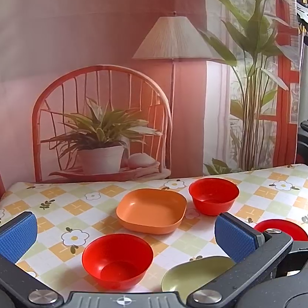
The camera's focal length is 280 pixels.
Which is nearer to the camera, would you say: the counter near x=252, y=213 or point x=60, y=154? The counter near x=252, y=213.
Find the real distance, not the image one, between the orange square plate near x=151, y=209 and the counter near x=252, y=213. A rough figure will do. Don't use digits. Twenty-four centimetres.
Depth reading at the orange square plate near x=151, y=209? A rough figure will do. Don't use digits. Sixty-four centimetres.
Tell me if point x=146, y=94 is beyond 100 centimetres from the camera. No.
